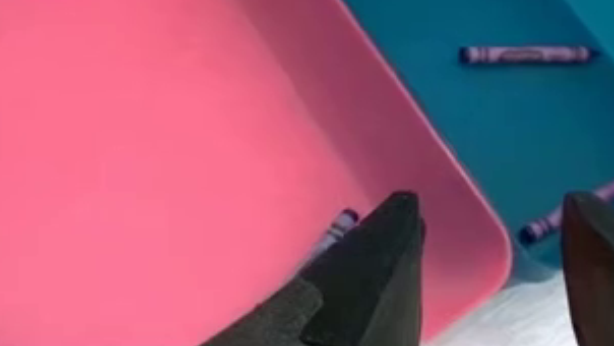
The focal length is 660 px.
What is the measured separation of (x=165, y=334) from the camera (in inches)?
10.19

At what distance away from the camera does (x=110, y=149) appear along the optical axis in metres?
0.286

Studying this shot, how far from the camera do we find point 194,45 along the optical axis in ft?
1.036

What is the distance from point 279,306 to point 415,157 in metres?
0.197

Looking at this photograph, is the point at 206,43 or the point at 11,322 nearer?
the point at 11,322

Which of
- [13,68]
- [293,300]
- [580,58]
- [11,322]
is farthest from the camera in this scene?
[580,58]

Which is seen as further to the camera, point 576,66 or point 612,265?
point 576,66

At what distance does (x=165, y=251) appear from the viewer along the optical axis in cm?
27.2

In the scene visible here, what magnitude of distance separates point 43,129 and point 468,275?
0.588 feet

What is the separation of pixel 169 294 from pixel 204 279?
13 millimetres

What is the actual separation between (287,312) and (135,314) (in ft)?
0.663

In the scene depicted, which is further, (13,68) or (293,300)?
(13,68)

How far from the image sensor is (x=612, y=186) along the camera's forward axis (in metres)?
0.329

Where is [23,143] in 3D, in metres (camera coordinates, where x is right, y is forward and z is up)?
(-0.108, 0.280, 0.013)

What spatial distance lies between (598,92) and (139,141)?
249 mm

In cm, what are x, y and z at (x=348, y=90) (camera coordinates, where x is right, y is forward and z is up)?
(1.9, 28.4, 3.6)

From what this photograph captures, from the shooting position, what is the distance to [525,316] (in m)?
0.289

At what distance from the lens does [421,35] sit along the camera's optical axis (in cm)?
34.9

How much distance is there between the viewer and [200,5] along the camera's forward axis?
0.325 m

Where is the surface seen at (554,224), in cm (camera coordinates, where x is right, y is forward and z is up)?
(12.0, 30.9, -2.6)

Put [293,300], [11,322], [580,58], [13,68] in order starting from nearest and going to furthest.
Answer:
[293,300], [11,322], [13,68], [580,58]

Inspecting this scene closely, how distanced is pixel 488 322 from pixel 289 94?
5.42 inches

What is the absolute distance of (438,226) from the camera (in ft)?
0.881
